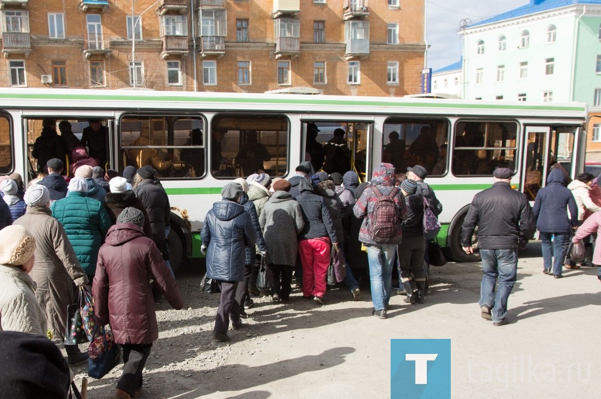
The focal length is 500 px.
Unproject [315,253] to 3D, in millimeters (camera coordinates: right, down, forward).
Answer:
(204, 723, 6633)

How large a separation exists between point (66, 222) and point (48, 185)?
4.06 feet

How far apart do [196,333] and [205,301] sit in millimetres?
1183

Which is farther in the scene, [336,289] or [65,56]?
[65,56]

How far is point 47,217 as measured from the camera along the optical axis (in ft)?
15.0

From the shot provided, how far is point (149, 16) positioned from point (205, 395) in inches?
1604

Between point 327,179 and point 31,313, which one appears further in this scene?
point 327,179

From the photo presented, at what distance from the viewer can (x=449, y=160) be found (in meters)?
9.10

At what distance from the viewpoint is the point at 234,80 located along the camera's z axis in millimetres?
41219

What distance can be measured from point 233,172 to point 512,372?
5.04 m

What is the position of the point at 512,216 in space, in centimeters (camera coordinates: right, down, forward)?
(247, 20, 581)

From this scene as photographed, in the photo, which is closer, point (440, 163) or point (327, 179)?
point (327, 179)

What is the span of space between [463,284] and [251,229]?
392 centimetres

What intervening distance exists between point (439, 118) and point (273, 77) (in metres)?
34.7

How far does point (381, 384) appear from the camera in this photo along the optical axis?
4469 millimetres

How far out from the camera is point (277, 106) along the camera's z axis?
8.17 metres

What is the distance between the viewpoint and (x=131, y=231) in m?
4.01

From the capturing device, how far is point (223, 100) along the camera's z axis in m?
7.93

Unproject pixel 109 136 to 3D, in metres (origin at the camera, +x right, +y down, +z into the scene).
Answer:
(-2.88, -0.94, 7.51)

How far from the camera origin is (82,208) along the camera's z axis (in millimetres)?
5031

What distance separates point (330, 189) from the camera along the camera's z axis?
6.84 metres

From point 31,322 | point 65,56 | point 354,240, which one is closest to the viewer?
point 31,322

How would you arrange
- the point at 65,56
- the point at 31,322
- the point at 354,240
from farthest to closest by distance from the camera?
1. the point at 65,56
2. the point at 354,240
3. the point at 31,322
